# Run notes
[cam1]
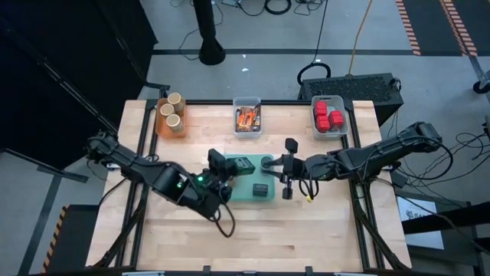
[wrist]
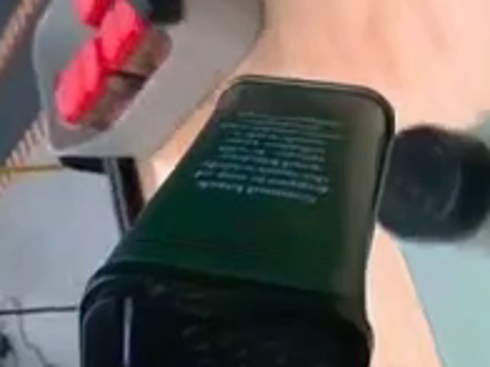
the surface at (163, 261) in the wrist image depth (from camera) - 0.09 m
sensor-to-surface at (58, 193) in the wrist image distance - 2.87 m
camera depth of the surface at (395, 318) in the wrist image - 0.46 m
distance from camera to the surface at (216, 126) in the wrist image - 0.12 m
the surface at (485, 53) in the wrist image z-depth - 0.44 m
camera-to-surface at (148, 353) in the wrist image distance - 0.08 m
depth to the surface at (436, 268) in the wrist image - 0.44 m
